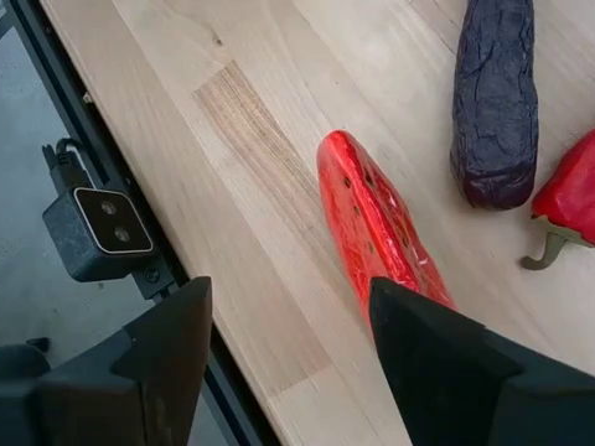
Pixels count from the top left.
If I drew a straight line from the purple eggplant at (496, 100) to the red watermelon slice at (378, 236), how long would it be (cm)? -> 8
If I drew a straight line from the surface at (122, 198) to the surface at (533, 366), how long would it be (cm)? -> 22
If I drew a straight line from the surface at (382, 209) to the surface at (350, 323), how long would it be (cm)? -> 8
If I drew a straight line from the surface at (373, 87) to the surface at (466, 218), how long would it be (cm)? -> 9
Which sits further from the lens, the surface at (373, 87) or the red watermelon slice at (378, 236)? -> surface at (373, 87)
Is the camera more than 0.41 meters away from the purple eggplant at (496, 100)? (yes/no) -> No
